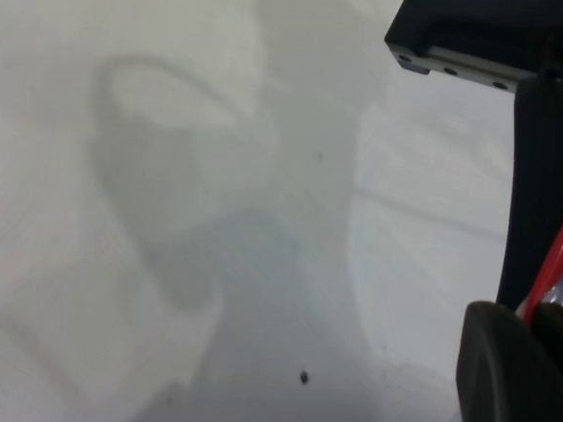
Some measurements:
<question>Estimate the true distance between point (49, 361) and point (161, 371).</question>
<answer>about 1.5 inches</answer>
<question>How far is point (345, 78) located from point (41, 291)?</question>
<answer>about 7.5 inches</answer>
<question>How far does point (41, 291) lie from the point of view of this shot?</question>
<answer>about 7.8 inches</answer>
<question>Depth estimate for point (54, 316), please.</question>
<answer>about 7.7 inches</answer>
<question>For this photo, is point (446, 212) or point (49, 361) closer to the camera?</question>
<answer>point (49, 361)</answer>
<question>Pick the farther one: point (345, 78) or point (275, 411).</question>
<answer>point (345, 78)</answer>
